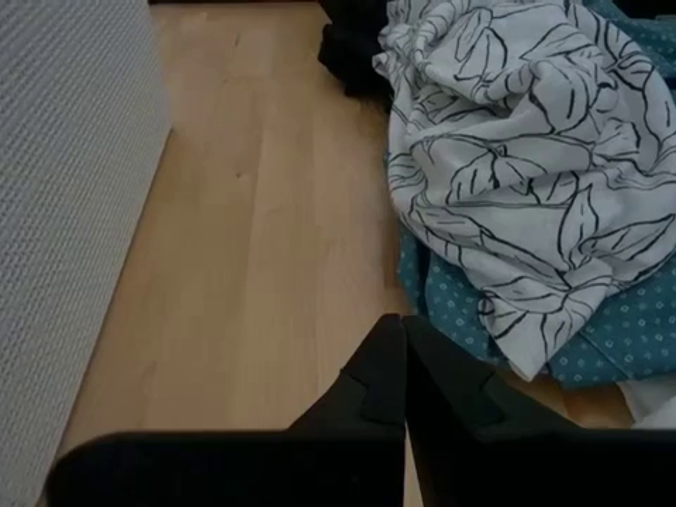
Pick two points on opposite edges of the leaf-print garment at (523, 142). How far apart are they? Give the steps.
Real span ≈ 15.0 cm
Endpoints: (410, 229), (642, 52)
Span in pixels = sqrt((642 - 410)^2 + (229 - 52)^2) = 292 px
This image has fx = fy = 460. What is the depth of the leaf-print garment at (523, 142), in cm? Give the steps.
Distance from the camera = focal length * real span / span in pixels = 460 * 15.0 / 292 = 23.6 cm
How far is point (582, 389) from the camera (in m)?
0.226
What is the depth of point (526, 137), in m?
0.220
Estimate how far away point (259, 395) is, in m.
0.213
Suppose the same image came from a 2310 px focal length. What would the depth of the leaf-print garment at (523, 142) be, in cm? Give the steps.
Distance from the camera = focal length * real span / span in pixels = 2310 * 15.0 / 292 = 118.7 cm
